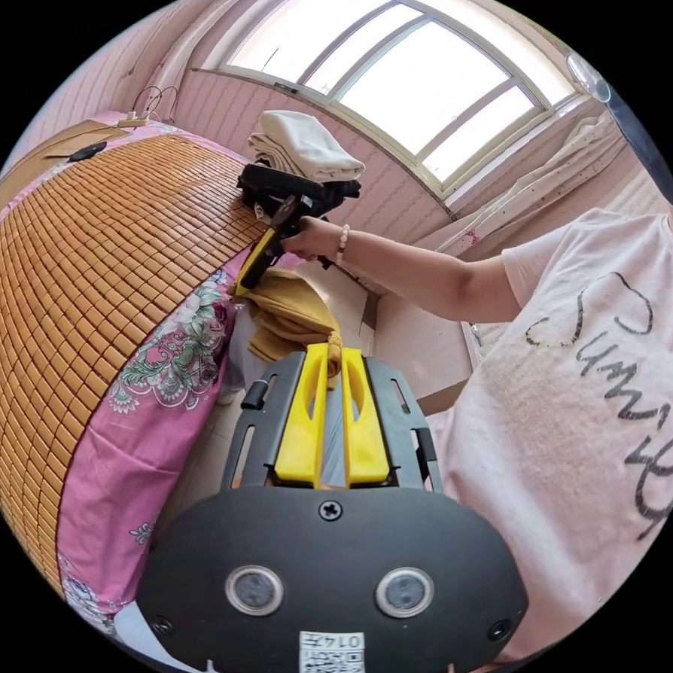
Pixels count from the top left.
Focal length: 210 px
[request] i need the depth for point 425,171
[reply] 1.112 meters.
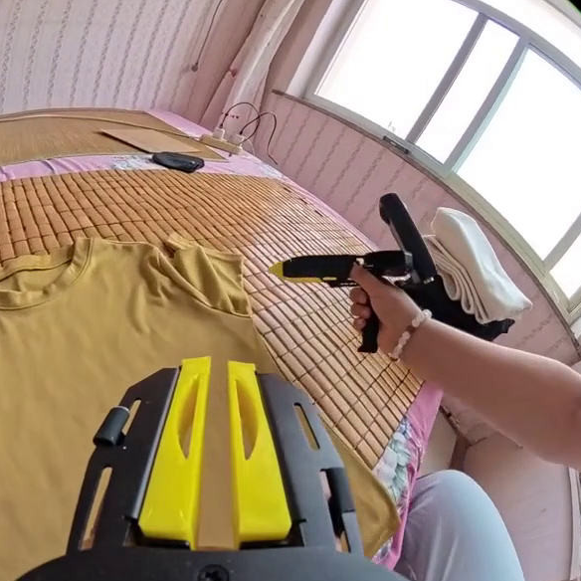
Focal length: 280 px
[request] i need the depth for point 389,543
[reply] 0.280 meters.
